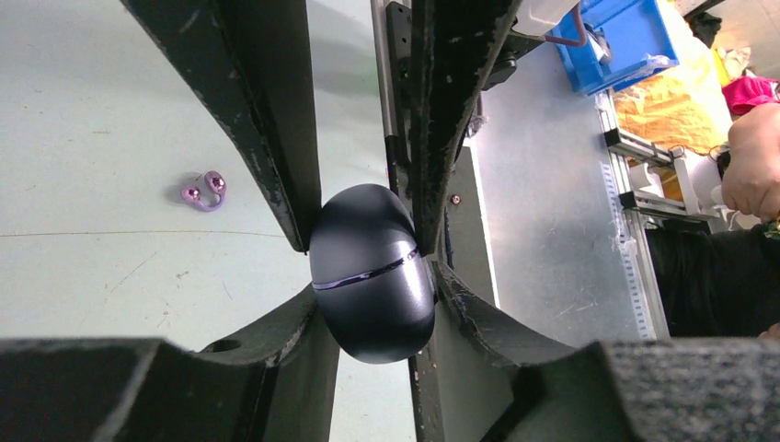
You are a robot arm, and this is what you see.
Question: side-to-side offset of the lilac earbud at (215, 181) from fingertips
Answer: 12.5 centimetres to the left

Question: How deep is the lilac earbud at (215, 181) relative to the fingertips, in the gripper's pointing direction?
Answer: 12.3 centimetres

